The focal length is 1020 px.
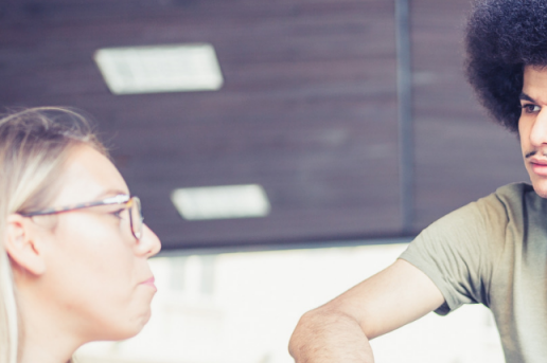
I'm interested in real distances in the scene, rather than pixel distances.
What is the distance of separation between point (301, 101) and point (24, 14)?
65.6 inches

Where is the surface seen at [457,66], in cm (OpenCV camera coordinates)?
(95, -60, 524)

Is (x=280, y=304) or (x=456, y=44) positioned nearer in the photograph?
(x=456, y=44)

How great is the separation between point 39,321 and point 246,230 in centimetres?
642

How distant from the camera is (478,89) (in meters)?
2.37

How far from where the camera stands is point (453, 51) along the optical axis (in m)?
5.12

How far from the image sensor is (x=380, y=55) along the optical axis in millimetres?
5214

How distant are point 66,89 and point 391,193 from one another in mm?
2452

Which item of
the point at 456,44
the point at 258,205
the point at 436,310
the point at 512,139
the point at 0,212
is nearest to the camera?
the point at 0,212

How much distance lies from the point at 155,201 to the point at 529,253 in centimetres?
535

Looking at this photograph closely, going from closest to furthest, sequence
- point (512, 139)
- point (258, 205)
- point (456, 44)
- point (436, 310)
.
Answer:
point (436, 310), point (456, 44), point (512, 139), point (258, 205)

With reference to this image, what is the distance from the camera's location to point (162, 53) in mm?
5146

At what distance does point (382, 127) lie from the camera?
596 cm

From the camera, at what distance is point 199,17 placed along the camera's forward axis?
4.83m

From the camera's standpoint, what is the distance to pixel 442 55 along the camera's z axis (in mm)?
5166

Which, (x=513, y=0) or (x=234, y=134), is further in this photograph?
(x=234, y=134)

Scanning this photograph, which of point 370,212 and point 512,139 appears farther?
point 370,212

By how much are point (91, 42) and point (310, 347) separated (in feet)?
11.8

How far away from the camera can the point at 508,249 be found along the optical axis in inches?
77.6

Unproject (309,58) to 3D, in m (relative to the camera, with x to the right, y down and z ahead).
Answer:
(0.19, -0.64, 5.28)

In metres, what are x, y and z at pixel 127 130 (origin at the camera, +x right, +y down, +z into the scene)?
(-0.87, -0.30, 6.05)

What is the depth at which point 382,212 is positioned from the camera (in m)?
7.35

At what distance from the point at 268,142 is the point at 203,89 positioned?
782mm
